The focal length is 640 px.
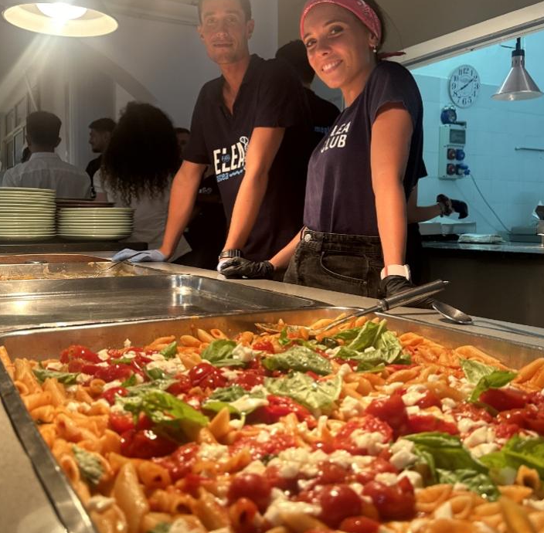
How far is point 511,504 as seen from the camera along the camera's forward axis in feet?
1.80

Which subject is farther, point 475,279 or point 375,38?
point 475,279

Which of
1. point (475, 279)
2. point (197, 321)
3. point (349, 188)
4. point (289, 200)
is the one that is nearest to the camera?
point (197, 321)

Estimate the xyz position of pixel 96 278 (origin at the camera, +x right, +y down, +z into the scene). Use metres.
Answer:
(-0.58, 0.04, 2.12)

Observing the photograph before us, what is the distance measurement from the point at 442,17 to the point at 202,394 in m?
3.72

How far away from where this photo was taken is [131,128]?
394cm

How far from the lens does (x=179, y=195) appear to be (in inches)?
126

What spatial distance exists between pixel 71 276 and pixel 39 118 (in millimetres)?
3213

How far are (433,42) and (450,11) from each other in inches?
9.1

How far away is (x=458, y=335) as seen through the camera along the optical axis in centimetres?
132

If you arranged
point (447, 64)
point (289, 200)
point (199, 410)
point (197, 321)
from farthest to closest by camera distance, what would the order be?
point (447, 64) → point (289, 200) → point (197, 321) → point (199, 410)

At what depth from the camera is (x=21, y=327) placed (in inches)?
50.4

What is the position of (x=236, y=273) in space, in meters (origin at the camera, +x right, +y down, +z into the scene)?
(-0.12, 0.03, 2.19)

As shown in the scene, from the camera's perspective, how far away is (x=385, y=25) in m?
2.43

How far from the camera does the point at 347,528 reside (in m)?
0.61

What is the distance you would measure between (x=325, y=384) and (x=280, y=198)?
2.13 metres

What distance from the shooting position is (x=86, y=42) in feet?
20.2

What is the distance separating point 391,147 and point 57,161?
3929mm

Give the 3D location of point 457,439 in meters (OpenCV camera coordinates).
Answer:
(0.23, 0.21, 0.77)

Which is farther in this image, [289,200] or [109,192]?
[109,192]

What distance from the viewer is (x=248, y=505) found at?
0.63 m

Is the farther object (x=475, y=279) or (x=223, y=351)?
(x=475, y=279)

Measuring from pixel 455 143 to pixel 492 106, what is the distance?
566mm
